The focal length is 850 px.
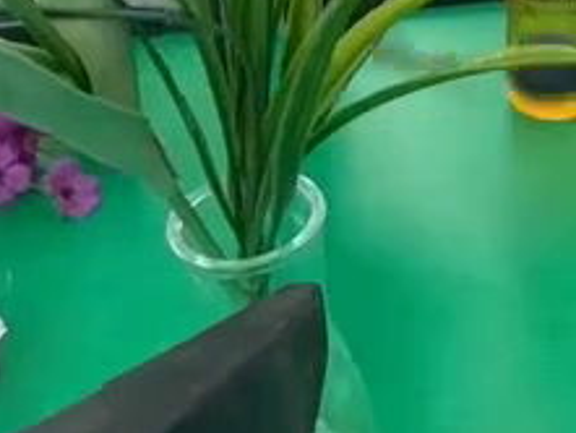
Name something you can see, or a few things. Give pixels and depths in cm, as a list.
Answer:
- small amber jar (553, 27): 49.5 cm

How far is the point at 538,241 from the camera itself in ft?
1.475

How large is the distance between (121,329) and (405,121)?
0.225m

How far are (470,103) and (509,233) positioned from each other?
5.48 inches

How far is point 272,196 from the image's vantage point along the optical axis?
250 mm

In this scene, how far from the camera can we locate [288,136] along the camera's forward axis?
0.236 meters

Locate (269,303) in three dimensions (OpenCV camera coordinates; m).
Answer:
(-0.002, 0.010, 0.100)

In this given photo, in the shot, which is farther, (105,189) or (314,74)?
(105,189)

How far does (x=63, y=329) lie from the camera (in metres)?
0.457

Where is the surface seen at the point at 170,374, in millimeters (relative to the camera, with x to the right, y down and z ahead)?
(-10, 14, 83)

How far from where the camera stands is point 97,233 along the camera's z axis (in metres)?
0.516

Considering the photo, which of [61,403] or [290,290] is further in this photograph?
[61,403]

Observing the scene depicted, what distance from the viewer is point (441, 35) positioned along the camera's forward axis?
0.650 m

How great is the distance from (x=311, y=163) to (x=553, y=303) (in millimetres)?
189

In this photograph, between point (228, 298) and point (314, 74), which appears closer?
point (314, 74)

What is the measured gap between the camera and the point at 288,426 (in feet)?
0.323

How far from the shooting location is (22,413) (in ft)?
1.376

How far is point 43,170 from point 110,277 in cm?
11.1
